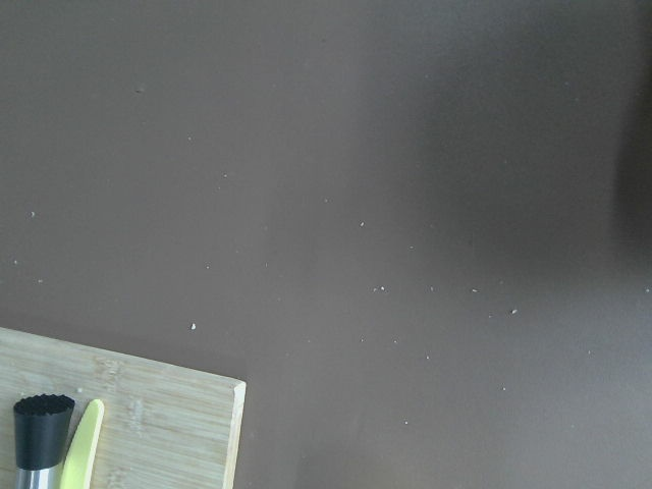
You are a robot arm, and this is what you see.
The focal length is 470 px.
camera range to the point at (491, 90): 10.6 inches
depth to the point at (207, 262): 11.9 inches
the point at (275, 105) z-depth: 11.6 inches
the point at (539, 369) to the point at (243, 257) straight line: 7.3 inches
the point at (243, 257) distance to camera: 11.7 inches
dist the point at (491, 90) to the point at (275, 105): 5.1 inches
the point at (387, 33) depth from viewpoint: 11.1 inches
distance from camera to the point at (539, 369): 10.3 inches
